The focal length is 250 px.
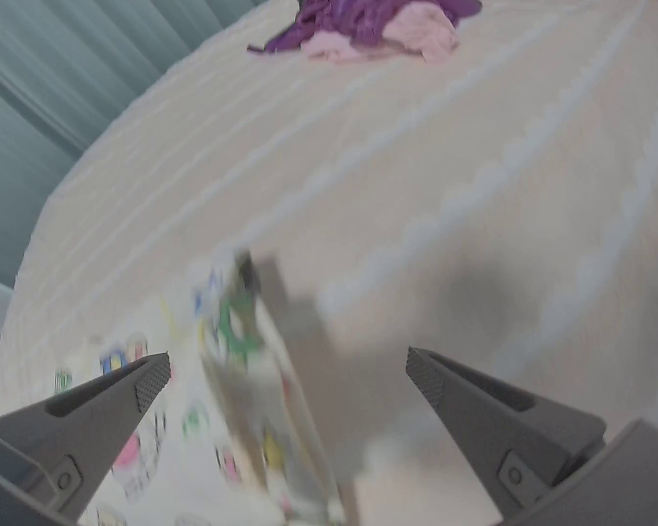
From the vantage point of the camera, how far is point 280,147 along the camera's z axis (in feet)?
0.672

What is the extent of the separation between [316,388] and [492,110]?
0.693ft

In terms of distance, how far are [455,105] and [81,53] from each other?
1.543m

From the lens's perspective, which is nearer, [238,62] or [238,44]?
[238,62]

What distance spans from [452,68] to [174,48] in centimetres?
137.6

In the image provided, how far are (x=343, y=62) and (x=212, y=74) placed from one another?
1.141 feet

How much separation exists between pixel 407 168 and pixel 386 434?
147 mm

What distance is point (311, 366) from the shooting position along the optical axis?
0.416 feet

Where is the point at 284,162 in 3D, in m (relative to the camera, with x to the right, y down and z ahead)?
(-0.035, -0.081, 0.194)

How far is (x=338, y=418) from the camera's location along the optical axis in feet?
0.369

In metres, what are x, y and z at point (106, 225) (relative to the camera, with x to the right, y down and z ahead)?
(-0.328, -0.048, 0.283)

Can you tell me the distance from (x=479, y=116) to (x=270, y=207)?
16.7 centimetres

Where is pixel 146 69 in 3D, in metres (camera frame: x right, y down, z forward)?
(-0.870, -0.952, 0.814)

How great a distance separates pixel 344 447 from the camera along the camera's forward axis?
106mm

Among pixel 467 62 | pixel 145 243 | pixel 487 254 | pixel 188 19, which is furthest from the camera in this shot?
pixel 188 19

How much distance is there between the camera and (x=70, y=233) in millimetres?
347

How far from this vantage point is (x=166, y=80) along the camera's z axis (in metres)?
0.603

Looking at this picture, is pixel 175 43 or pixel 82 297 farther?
pixel 175 43

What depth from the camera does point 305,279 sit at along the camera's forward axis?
0.485ft

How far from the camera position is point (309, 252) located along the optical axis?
15.4 cm

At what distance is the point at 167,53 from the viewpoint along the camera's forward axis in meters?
0.815

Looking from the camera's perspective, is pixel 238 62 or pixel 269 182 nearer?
pixel 269 182

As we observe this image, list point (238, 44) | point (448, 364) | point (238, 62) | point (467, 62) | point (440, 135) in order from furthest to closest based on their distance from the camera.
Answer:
point (238, 44)
point (238, 62)
point (467, 62)
point (440, 135)
point (448, 364)
